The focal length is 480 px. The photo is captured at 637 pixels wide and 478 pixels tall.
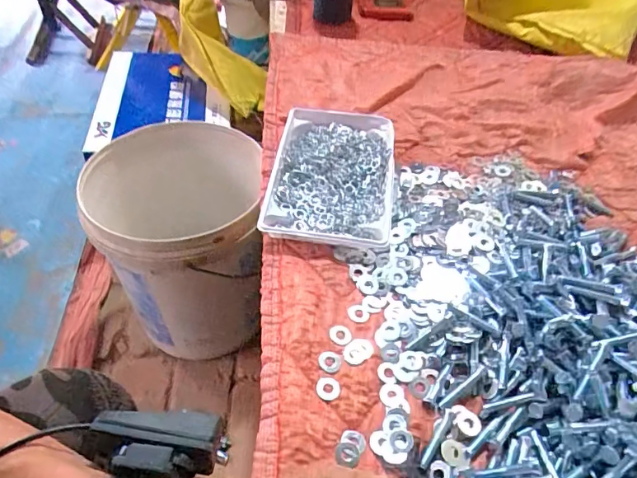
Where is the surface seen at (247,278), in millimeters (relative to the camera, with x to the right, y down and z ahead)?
(-116, 66, 785)

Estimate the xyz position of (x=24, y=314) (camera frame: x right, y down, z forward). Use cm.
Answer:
(-60.6, 15.6, 98.6)

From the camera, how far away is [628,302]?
456mm

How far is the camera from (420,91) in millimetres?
723

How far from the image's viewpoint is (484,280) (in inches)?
19.52

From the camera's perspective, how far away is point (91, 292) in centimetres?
99.6

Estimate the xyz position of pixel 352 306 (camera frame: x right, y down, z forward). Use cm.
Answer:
(3.6, 7.3, 50.9)

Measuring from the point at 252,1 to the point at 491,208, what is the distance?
815 mm

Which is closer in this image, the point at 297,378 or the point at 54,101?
the point at 297,378

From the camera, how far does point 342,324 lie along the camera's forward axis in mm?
496

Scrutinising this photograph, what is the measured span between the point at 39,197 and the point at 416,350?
1006mm

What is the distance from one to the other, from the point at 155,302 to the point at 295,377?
418 mm

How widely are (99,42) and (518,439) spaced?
151.1 cm

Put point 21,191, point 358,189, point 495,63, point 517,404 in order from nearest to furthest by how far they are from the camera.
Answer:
point 517,404 < point 358,189 < point 495,63 < point 21,191

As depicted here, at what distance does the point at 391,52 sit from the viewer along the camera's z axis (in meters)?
0.776

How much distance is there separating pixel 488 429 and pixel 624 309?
6.99 inches

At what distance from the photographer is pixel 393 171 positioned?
2.044 ft

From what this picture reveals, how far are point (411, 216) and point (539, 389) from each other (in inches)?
9.21

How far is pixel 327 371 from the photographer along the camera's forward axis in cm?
45.9

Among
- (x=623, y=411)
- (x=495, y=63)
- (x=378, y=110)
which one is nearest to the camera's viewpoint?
(x=623, y=411)

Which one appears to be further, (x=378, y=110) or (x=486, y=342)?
(x=378, y=110)

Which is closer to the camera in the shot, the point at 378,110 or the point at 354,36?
the point at 378,110

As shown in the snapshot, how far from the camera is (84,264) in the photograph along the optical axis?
1032 mm
